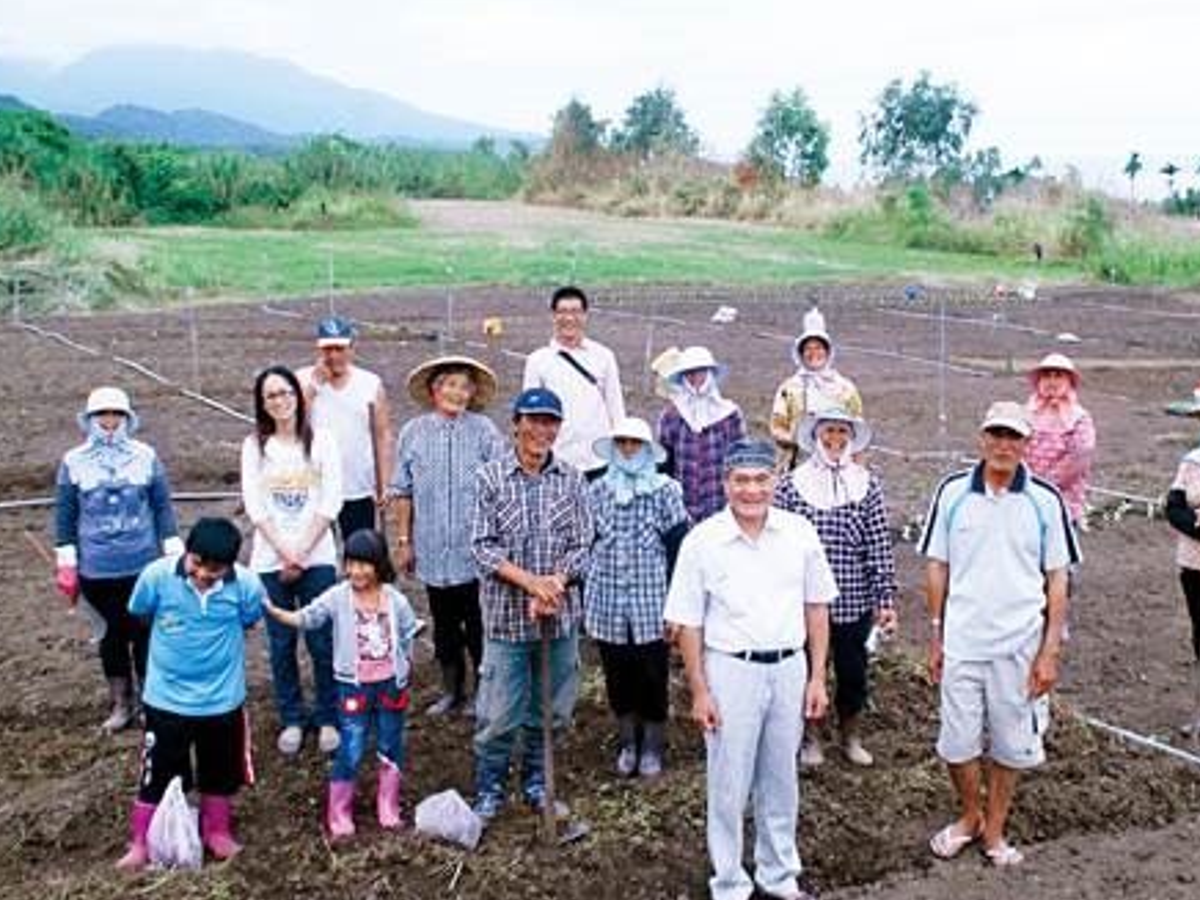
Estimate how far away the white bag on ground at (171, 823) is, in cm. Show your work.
Opposite edges: (176, 777), (175, 870)
Actual size ≈ 30.5 cm
Size in the image = √((176 - 175)² + (870 - 777)²) = 93 px
Focal length ≈ 1330 px
Depth = focal length × actual size / size in the image = 1330 × 30.5 / 93 = 436.2 cm
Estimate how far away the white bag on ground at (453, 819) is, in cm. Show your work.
Opposite edges: (413, 822), (483, 823)
Actual size ≈ 23.9 cm
Size in the image = √((483 - 413)² + (823 - 822)²) = 70 px
Depth = focal length × actual size / size in the image = 1330 × 23.9 / 70 = 454.1 cm
